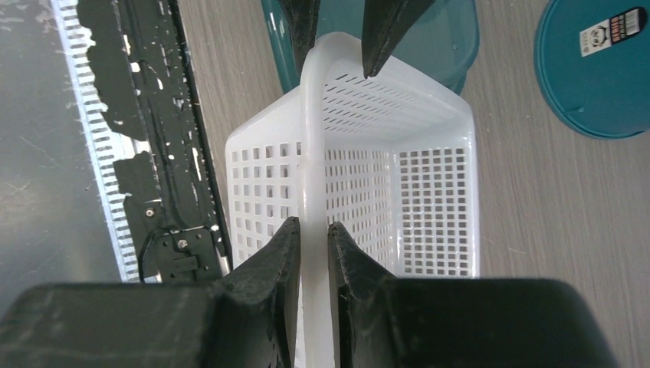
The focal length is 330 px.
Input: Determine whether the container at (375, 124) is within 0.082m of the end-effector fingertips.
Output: no
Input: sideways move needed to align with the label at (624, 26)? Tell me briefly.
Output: Close to 0.329m to the right.
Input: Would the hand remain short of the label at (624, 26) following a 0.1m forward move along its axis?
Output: yes
